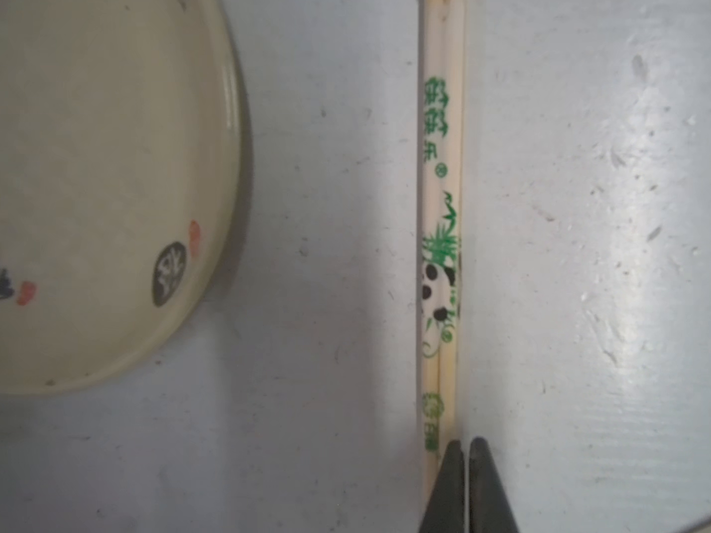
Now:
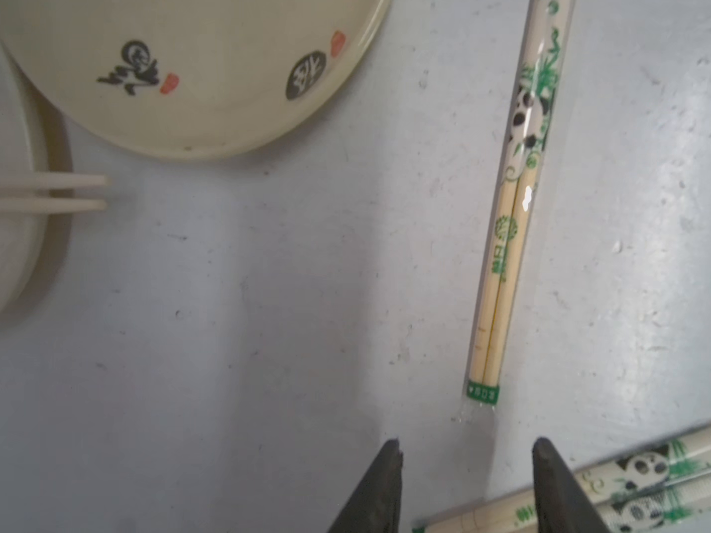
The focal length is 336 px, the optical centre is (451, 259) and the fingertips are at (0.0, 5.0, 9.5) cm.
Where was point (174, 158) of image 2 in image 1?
[37, 392]
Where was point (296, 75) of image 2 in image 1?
[160, 271]
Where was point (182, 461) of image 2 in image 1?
out of view
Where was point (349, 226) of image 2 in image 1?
[258, 404]
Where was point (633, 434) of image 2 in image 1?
out of view
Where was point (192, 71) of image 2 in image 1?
[48, 277]
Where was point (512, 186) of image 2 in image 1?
[432, 362]
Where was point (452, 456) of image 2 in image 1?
out of view
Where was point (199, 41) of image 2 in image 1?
[49, 241]
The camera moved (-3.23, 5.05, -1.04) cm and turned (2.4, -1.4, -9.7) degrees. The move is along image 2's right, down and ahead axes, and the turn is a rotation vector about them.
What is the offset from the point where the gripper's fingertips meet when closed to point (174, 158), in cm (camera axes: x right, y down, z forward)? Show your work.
Match in image 1: (37, 392)
Lens distortion: small
Corrected for the turn = (37, 392) rotated by (-2.4, 1.4, 9.7) degrees = (35, 334)
Disparity in y = 334 - 158 = 176 px
Pixels from centre = 334 - 259 = 75 px
Depth = (focal length × move down - pixels from centre × move ahead) / disparity = (336 × 5.05 - 75 × (-1.04)) / 176 = (1696.8 - (-78)) / 176 = 1774.8 / 176 = 10.1 cm
Right of the camera ≈ -8.4 cm
Down from the camera ≈ -2.9 cm
From the fingertips = (right, down, depth) - fingertips = (-8.4, -2.9, 10.1) - (0.0, 5.0, 9.5) = (-8.4, -7.9, 0.6) cm
Would closing now pinch that exact spot? no
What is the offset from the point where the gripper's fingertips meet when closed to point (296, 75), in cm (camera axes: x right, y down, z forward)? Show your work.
Match in image 1: (160, 271)
Lens distortion: small
Corrected for the turn = (160, 271) rotated by (-2.4, 1.4, 9.7) degrees = (175, 237)
Disparity in y = 237 - 75 = 162 px
Pixels from centre = 237 - 259 = -22 px
Depth = (focal length × move down - pixels from centre × move ahead) / disparity = (336 × 5.05 - (-22) × (-1.04)) / 162 = (1696.8 - 22.88) / 162 = 1673.92 / 162 = 10.3 cm
Right of the camera ≈ -4.8 cm
Down from the camera ≈ -5.3 cm
From the fingertips = (right, down, depth) - fingertips = (-4.8, -5.3, 10.3) - (0.0, 5.0, 9.5) = (-4.8, -10.3, 0.8) cm
Would closing now pinch that exact spot? no
